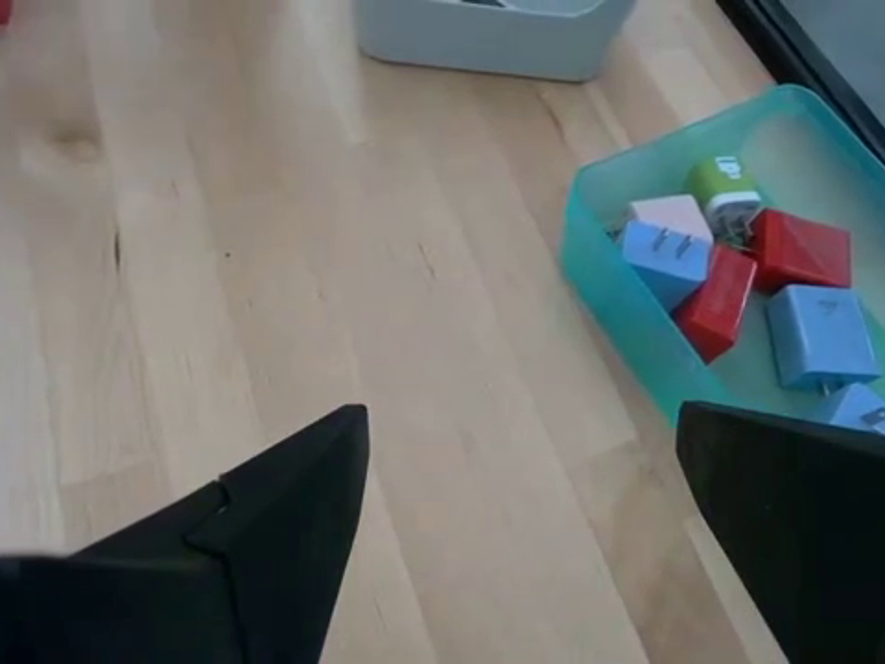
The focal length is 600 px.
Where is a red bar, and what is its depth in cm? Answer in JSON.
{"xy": [708, 316], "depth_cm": 31.1}
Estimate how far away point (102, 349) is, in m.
0.31
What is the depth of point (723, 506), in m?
0.09
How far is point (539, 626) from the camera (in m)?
0.28
